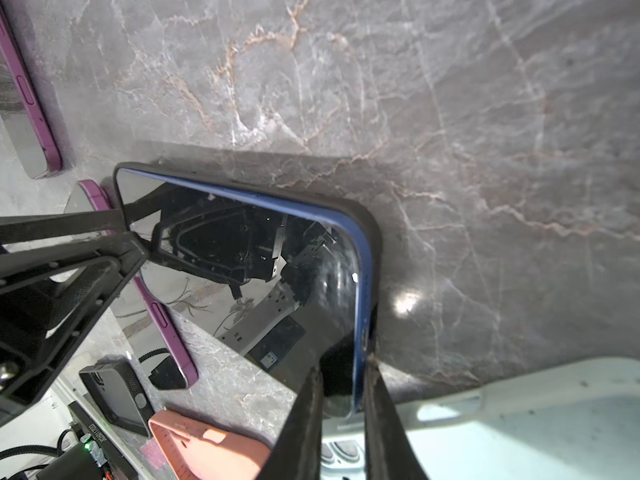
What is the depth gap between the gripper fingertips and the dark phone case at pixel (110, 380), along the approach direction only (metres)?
0.127 metres

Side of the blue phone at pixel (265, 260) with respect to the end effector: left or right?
left

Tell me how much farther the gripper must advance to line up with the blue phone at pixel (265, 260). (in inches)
1.1 inches

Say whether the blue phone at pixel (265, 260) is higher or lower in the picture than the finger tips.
higher

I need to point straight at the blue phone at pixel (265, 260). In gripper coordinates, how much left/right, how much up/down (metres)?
0.028 metres to the left / 0.029 metres up

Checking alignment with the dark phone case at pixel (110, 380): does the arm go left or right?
left

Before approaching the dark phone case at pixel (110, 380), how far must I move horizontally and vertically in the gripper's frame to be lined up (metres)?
0.235 metres to the left / 0.173 metres down

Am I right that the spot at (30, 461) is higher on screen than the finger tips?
no

